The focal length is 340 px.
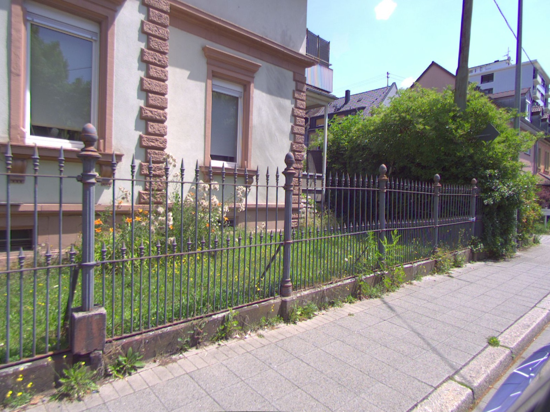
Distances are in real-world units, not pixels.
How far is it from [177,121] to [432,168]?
21.8ft

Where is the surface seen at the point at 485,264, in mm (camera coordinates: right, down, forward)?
(4414, 1188, 7551)

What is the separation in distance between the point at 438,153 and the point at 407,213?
2.14m

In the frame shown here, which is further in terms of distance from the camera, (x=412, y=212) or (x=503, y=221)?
(x=412, y=212)

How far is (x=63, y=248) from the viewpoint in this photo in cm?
492

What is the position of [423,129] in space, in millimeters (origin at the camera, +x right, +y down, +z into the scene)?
(3879, -1931, 9258)

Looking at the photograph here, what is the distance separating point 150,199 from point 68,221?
4.33 feet

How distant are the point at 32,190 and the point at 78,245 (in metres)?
0.98

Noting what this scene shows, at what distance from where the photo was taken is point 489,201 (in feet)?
26.8

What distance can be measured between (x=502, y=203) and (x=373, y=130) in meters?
4.14

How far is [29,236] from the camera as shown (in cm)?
483

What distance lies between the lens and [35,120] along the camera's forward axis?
488 cm

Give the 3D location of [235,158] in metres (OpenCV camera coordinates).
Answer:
(-1.02, -1.17, 8.67)

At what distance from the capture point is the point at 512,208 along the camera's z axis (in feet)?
29.3

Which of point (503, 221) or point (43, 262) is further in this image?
point (503, 221)

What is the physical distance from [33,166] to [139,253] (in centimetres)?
191

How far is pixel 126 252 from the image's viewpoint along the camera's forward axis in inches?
191

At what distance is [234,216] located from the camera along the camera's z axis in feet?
27.2

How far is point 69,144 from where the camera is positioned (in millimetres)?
5138

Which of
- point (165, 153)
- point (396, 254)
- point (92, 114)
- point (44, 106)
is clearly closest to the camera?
point (44, 106)

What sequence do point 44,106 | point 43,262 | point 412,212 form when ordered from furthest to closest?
point 412,212, point 44,106, point 43,262

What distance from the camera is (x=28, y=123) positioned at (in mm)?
4735

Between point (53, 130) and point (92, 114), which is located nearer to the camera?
point (53, 130)
